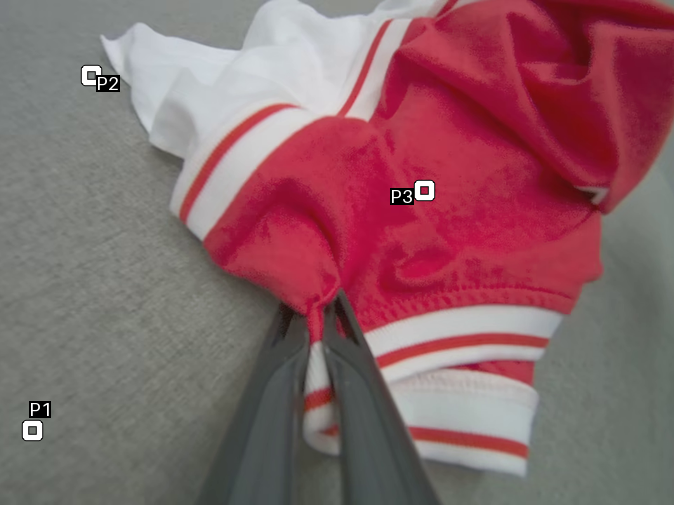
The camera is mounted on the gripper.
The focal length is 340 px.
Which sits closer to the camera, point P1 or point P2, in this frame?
Going with point P1.

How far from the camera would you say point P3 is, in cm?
About 13.6 cm from the camera.

